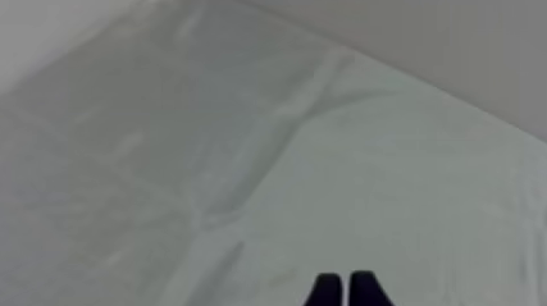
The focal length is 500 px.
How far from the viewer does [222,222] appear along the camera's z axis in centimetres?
38.3

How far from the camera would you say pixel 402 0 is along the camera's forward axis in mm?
614

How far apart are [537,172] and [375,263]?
0.30m

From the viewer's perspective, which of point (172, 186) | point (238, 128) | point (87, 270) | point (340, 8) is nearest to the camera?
point (87, 270)

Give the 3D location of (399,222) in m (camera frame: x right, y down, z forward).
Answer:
(0.111, 0.061, 0.427)

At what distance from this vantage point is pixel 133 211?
1.221 ft

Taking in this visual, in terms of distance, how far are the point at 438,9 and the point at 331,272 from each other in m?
0.40

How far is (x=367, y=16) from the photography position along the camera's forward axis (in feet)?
2.10

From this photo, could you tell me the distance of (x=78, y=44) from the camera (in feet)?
1.71

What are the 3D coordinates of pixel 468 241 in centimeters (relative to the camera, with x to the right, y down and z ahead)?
(17.8, 8.2, 42.6)

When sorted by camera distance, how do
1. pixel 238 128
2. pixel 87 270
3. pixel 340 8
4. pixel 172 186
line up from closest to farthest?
pixel 87 270, pixel 172 186, pixel 238 128, pixel 340 8

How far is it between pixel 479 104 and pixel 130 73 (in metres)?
0.45

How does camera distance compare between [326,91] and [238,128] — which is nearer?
[238,128]

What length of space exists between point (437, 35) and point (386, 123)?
168mm

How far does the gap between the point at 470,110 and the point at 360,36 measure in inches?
7.10

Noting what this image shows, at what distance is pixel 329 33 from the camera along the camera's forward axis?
26.39 inches

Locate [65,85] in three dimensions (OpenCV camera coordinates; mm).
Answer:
(-214, -70, 474)

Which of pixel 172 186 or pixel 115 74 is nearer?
pixel 172 186

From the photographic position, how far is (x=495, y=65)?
60.7 centimetres

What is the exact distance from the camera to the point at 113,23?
0.57m

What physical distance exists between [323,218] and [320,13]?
1.162 feet

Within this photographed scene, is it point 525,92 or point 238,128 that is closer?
point 238,128

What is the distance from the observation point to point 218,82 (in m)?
0.54
